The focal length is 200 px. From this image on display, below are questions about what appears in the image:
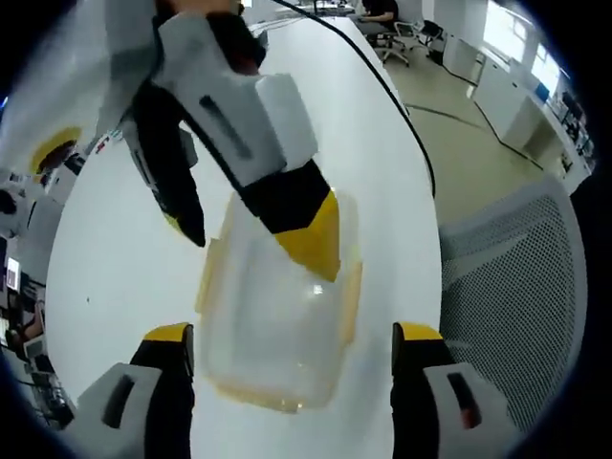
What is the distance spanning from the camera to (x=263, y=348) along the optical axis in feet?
0.60

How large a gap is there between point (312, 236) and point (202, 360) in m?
0.22

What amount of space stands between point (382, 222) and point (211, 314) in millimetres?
222

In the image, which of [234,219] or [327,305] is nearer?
[327,305]

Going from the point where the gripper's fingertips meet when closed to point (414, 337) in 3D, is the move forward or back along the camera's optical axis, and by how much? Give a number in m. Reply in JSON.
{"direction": "back", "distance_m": 0.040}

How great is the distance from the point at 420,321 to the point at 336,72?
1.677 feet

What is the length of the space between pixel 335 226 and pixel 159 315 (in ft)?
0.88

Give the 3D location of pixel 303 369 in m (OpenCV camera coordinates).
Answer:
(0.003, 0.139, 0.169)

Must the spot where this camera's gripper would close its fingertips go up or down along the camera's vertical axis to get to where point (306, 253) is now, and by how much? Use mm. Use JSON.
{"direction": "up", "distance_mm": 42}

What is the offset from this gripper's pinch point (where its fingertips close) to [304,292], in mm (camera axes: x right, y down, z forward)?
(6, 12, 76)

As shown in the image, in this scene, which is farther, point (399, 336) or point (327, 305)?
point (327, 305)

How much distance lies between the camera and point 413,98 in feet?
4.48

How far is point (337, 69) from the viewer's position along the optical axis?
371mm

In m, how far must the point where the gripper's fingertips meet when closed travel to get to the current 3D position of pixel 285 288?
0.08

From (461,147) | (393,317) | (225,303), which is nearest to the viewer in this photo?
(393,317)

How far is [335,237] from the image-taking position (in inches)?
3.02

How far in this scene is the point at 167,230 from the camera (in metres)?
0.25

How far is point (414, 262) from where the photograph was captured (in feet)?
0.64

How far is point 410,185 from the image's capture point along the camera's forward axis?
0.23 metres

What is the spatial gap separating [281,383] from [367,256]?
16.4 cm

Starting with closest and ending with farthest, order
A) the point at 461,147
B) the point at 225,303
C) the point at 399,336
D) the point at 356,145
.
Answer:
the point at 399,336, the point at 225,303, the point at 356,145, the point at 461,147

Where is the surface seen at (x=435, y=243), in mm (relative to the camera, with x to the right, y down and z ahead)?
(158, 14, 200)

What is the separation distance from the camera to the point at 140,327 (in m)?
0.20

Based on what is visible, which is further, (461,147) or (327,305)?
(461,147)

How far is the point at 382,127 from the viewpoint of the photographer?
0.904 ft

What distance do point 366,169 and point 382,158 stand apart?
34 mm

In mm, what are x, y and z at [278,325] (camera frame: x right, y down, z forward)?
(-23, 96, 190)
